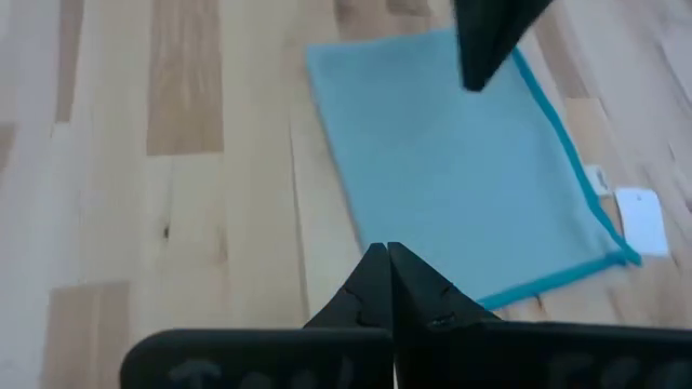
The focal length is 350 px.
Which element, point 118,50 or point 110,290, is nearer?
point 110,290

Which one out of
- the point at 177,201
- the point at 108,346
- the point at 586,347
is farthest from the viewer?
the point at 177,201

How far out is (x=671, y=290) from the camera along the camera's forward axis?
240 millimetres

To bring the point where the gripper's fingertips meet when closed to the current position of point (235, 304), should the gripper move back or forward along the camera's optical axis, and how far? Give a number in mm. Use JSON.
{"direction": "forward", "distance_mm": 81}

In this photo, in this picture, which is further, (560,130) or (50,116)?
(560,130)

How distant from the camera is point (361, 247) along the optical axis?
0.213 metres

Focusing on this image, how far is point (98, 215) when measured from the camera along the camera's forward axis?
193 mm

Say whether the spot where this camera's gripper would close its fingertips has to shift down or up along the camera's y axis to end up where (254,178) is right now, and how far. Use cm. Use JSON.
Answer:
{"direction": "up", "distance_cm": 2.9}

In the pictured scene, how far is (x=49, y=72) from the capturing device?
0.215 m

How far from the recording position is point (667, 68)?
1.031 ft

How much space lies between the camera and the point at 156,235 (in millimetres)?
195

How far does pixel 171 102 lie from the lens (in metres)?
0.223

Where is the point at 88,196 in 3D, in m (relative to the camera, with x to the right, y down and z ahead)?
(-0.146, 0.000, 0.196)

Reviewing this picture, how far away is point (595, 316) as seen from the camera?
22.4cm

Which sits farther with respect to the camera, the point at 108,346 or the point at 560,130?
the point at 560,130

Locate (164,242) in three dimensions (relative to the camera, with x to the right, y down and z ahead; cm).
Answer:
(-10.2, 2.6, 19.4)

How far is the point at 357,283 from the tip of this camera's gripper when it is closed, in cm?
3.5

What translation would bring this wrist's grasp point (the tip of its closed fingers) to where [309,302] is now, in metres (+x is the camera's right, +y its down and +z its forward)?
(-0.032, 0.041, 0.088)

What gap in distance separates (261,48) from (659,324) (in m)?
0.330

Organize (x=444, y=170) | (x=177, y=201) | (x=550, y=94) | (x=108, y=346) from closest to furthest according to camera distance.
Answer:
1. (x=108, y=346)
2. (x=177, y=201)
3. (x=444, y=170)
4. (x=550, y=94)

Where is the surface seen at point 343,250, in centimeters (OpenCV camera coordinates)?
(-0.2, 3.2, 21.0)

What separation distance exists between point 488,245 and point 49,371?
248 millimetres

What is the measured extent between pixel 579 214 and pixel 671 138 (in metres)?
0.126

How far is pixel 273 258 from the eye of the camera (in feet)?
0.662

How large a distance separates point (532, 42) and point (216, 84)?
10.25 inches

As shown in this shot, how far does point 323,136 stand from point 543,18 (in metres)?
0.238

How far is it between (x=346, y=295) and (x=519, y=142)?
9.31 inches
